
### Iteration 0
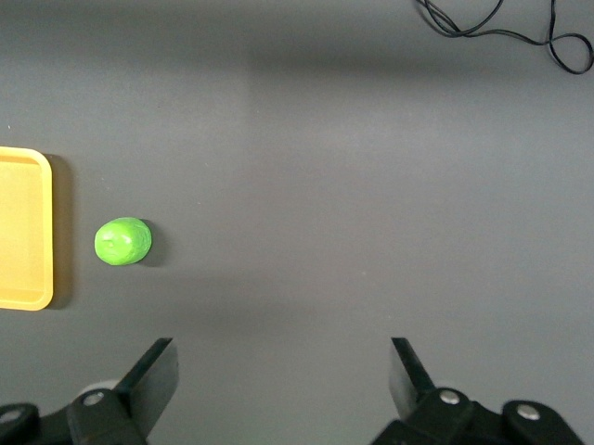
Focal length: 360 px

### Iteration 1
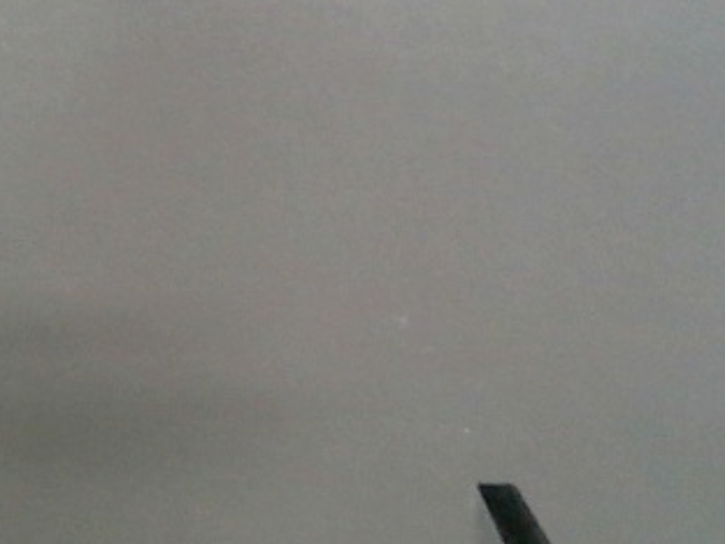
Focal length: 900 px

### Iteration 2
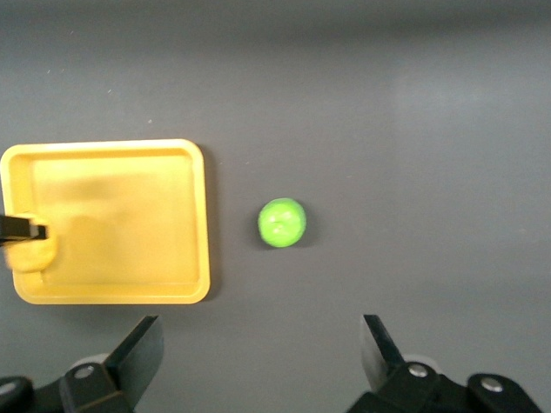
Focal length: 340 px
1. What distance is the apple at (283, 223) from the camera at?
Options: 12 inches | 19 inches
19 inches
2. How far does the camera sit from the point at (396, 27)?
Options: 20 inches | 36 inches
20 inches
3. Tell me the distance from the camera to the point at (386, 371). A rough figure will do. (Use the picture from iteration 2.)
4 inches
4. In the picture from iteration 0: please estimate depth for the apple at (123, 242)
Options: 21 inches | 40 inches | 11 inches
21 inches
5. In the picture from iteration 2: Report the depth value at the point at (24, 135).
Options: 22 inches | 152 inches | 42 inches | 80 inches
22 inches
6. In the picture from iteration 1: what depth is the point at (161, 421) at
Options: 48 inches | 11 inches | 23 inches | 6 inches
23 inches
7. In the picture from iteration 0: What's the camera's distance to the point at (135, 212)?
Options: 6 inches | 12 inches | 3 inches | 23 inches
23 inches
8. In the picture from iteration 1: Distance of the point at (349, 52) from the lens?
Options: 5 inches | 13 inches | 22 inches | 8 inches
22 inches
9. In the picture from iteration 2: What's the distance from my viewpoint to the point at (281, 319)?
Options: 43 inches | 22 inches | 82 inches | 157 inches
22 inches
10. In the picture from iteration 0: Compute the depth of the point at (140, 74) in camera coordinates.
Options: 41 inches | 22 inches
22 inches
